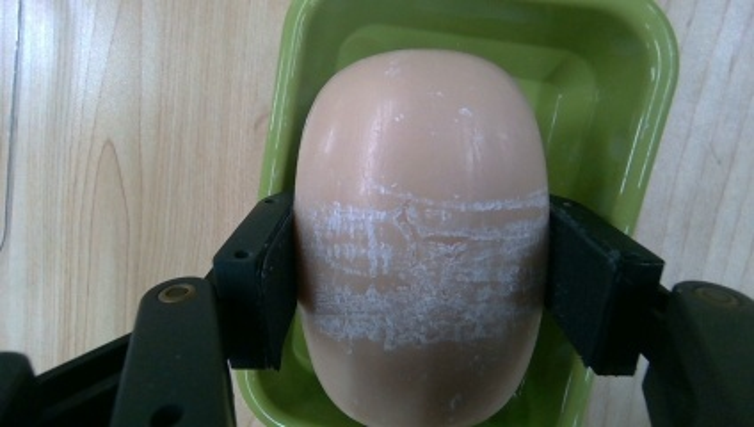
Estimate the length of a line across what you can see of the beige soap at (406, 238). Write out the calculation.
Real size ≈ 4.7 cm
Endpoints: (299, 238), (545, 238)
Size in the image = 545 - 299 = 246 px
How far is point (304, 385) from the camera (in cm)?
11.5
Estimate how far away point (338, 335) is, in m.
0.074
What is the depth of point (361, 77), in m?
0.069
